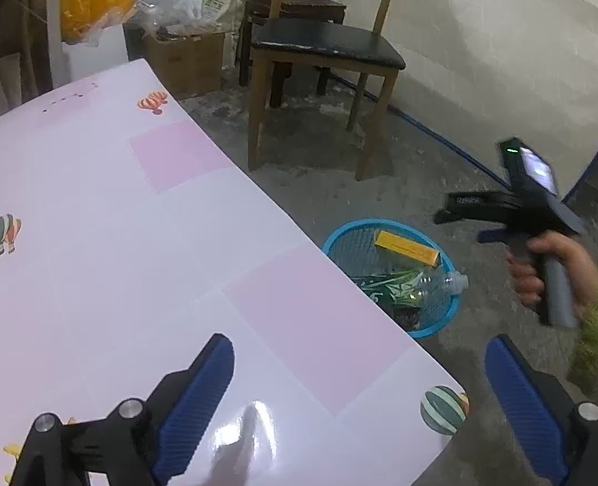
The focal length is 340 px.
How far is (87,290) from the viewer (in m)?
0.183

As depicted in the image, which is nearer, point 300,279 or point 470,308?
point 300,279

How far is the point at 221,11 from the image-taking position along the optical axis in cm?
130.8

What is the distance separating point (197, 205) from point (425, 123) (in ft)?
4.372

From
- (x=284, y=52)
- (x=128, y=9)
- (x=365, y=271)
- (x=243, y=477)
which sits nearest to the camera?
(x=243, y=477)

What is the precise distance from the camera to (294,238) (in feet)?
0.755

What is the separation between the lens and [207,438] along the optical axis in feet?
0.453

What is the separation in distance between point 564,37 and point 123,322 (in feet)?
4.471

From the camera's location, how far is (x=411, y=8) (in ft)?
3.699

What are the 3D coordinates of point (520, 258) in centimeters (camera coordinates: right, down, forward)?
(21.4, 1.4, 28.3)

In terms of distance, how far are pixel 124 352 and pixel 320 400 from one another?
0.108m

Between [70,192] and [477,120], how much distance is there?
133.5 cm

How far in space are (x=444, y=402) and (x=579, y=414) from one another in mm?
116

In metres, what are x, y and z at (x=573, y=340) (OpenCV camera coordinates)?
(0.767, 0.281, 0.710)

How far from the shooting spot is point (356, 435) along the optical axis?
145 mm

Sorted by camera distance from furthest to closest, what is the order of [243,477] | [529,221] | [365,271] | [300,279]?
[365,271] > [529,221] > [300,279] > [243,477]

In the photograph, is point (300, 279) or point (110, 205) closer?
point (300, 279)

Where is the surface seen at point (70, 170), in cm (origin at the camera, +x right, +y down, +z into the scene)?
(-20.9, -6.5, 25.4)

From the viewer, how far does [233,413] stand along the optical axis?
14.8 centimetres

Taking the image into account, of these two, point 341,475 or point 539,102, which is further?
point 539,102

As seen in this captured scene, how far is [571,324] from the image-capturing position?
216mm

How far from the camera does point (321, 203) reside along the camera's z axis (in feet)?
3.116

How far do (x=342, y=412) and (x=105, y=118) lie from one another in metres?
0.352
